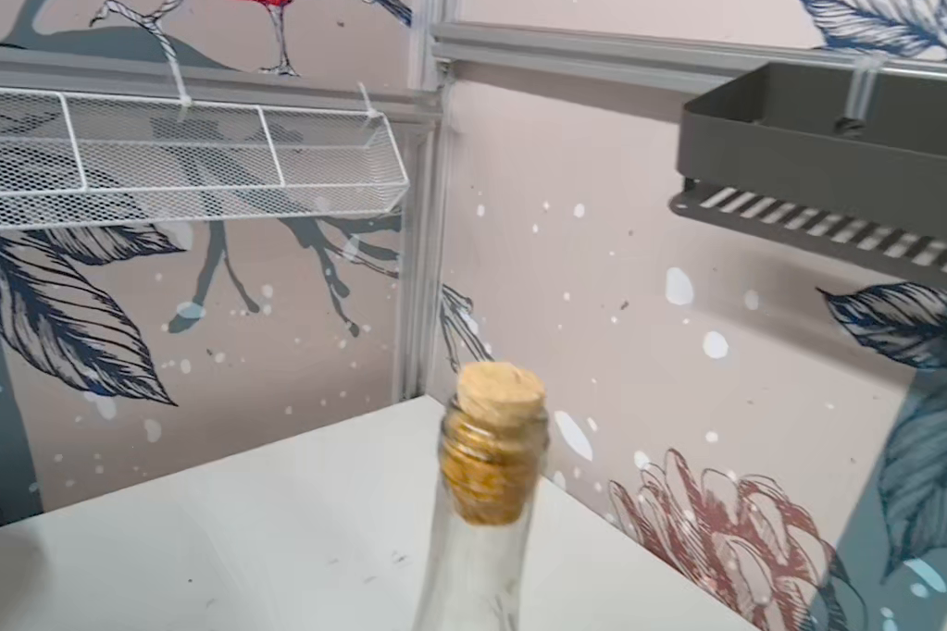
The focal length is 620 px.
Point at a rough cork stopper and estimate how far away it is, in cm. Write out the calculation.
Position in the image: (494, 426)
Opposite edges: (441, 437), (544, 451)
Size in pixels = sqrt((544 - 441)^2 + (451 - 437)^2) = 104 px
Physical size ≈ 2.6 cm
Distance = focal length * physical size / size in pixels = 620 * 2.6 / 104 = 15.5 cm
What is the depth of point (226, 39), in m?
0.594
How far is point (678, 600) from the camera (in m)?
0.577
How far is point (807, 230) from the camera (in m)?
0.352
